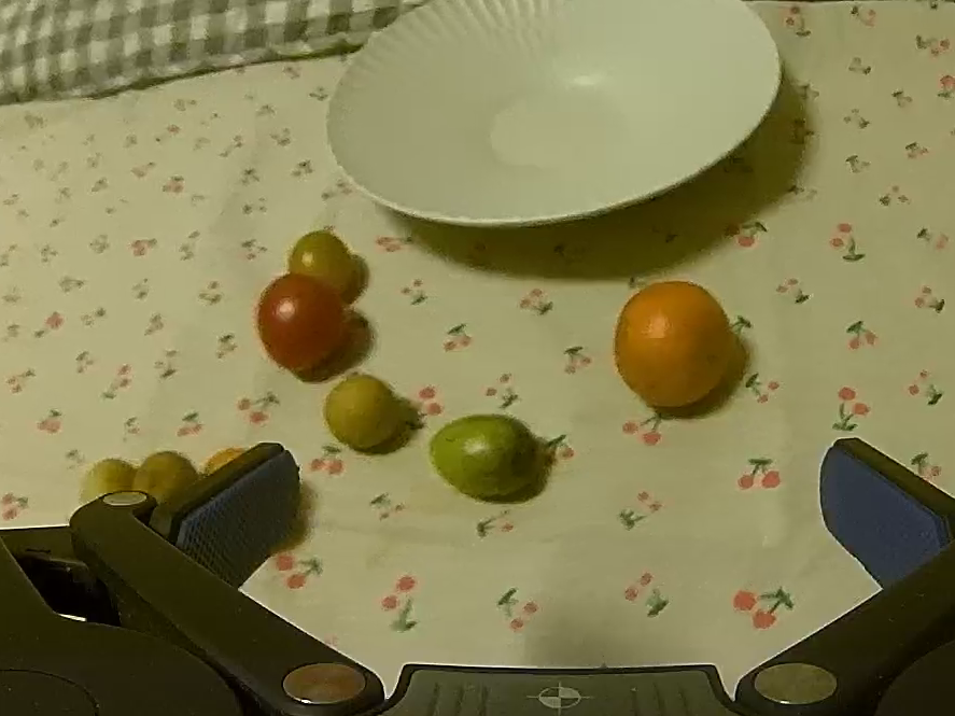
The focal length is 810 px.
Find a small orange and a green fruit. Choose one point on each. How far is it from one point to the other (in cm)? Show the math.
Small orange: pixel (677, 349), depth ~ 25.8 cm
Green fruit: pixel (486, 455), depth ~ 24.9 cm
Gap across the image ~ 7.0 cm
Depth gap = 25.8 - 24.9 = 0.9 cm
Straight-line distance = sqrt(gap across the image**2 + depth gap**2) = sqrt(7.0**2 + 0.9**2) = 7.1 cm
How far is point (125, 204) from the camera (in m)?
0.418
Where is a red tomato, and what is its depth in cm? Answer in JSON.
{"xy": [300, 316], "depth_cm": 29.8}
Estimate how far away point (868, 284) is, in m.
0.298
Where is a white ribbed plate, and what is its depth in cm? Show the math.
Position in the image: (534, 96)
Edges: (327, 133), (777, 54)
Size in pixels = sqrt((777 - 327)**2 + (133 - 54)**2) = 457 px
True size ~ 21.0 cm
Distance = focal length * true size / size in pixels = 810 * 21.0 / 457 = 37.2 cm
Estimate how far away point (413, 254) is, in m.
0.348
